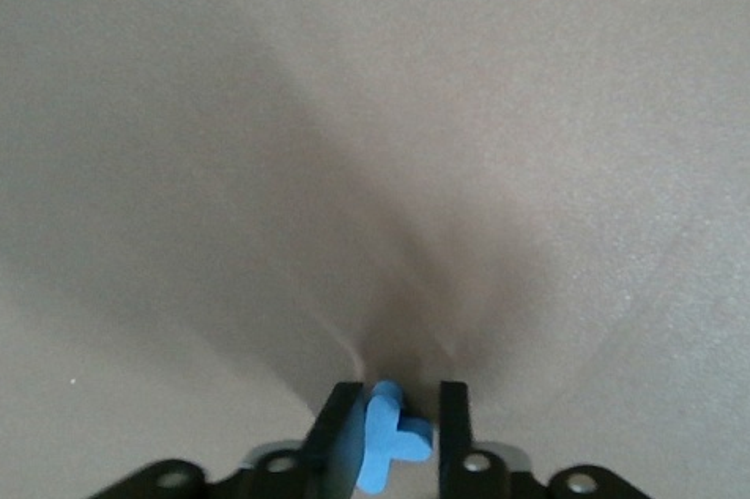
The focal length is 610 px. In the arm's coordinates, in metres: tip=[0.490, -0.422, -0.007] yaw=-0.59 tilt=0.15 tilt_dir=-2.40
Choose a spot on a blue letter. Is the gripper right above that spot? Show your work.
Blue letter: at (393, 436)
Going straight down, the gripper lands at: (395, 440)
Error right in the picture ~ 0.001 m
Error up in the picture ~ 0.006 m
Picture right, in the arm's axes = (cos(yaw), sin(yaw)) = (cos(-0.59), sin(-0.59)) = (0.831, -0.556)
Picture up, in the arm's axes = (-sin(yaw), cos(yaw)) = (0.556, 0.831)
Move = error right * picture right + error up * picture up = 0.001 * (0.831, -0.556) + 0.006 * (0.556, 0.831) = (0.004, 0.004) m
Goal = tip + move = (0.490, -0.422) + (0.004, 0.004) = (0.494, -0.418) m
Length of the move = sqrt(0.004**2 + 0.004**2) = 0.006 m
Lined up (within 0.02 m)? 0.006 < 0.02, so yes
